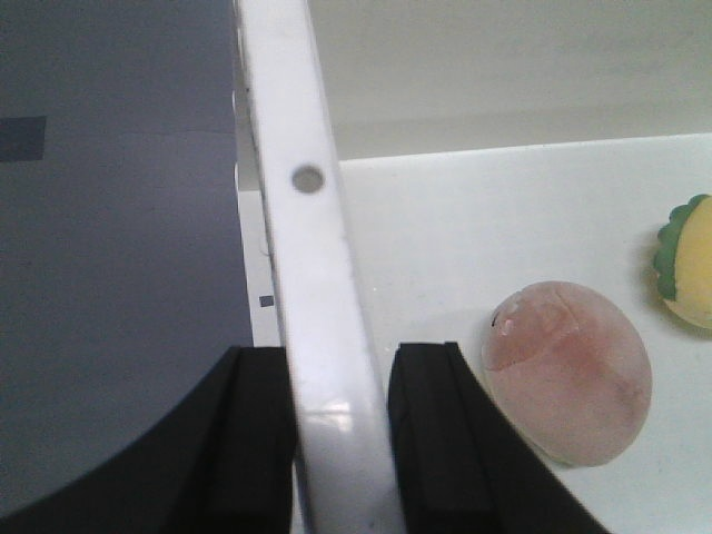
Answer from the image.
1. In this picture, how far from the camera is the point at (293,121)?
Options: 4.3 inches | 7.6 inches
4.3 inches
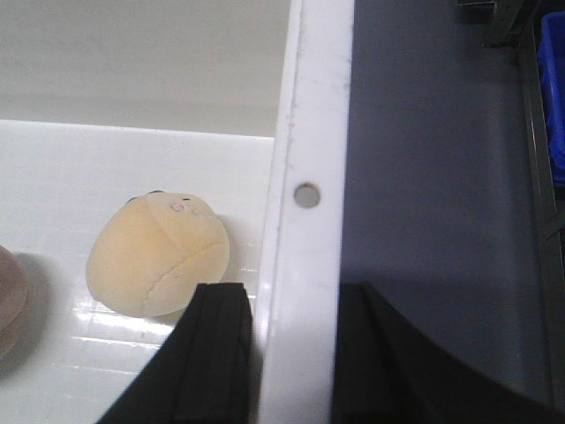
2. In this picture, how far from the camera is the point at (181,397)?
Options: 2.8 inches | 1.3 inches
2.8 inches
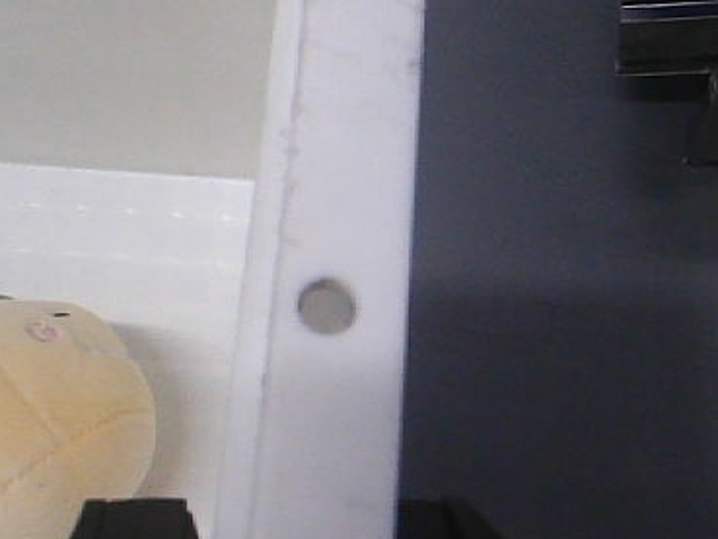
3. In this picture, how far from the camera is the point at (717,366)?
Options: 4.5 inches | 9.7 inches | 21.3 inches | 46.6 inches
46.6 inches
